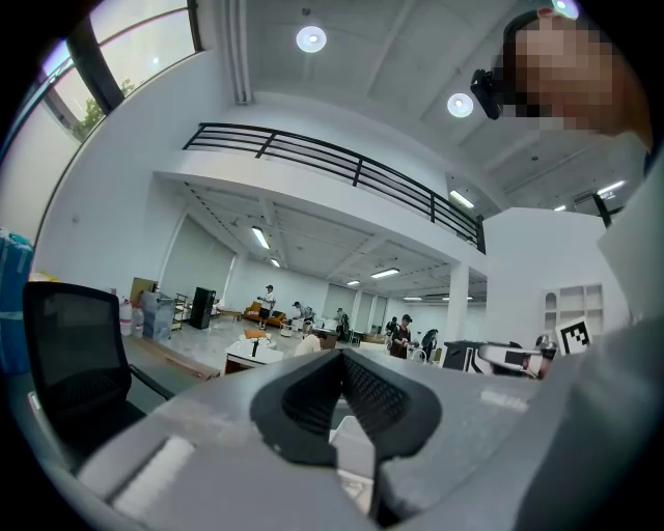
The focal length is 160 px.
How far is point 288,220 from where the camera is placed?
278.2 cm

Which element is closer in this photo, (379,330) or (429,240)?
(429,240)

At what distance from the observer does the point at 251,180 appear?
167.1 cm

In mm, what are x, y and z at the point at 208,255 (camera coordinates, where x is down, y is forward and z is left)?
(-391, 3580, 3533)

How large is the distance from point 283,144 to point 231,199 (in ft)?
4.413

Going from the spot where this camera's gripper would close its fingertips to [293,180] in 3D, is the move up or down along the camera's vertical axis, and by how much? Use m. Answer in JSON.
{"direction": "up", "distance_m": 1.180}

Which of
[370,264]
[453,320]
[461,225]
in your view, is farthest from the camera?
[370,264]

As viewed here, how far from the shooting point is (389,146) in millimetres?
2614

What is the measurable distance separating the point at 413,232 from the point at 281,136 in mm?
2618

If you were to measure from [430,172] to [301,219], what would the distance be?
2.931m

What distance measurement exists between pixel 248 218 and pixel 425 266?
160.46 inches

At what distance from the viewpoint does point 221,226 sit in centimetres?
366.1

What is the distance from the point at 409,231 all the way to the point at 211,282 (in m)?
5.270

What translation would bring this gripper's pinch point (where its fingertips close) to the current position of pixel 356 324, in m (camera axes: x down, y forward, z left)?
(1.966, 5.493, -0.721)

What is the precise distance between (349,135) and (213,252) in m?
4.504

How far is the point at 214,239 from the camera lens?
3676mm

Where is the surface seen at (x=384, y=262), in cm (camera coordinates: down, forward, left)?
(-17.1, 375.9, -117.5)

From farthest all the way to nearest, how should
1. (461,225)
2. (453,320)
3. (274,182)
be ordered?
(461,225) > (453,320) > (274,182)

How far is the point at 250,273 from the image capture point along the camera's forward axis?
5.297m

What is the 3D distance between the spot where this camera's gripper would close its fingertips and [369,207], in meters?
2.084

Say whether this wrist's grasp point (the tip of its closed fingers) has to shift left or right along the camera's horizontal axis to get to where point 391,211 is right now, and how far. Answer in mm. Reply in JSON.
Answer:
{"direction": "right", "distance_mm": 750}

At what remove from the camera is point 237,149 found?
1.843 m

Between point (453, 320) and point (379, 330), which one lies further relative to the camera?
point (379, 330)

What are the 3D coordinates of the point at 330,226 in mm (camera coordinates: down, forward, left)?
(-767, 2704, 111)

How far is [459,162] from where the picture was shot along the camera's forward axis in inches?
102.82

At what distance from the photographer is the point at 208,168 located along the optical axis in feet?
5.078

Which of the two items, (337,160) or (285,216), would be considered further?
(285,216)
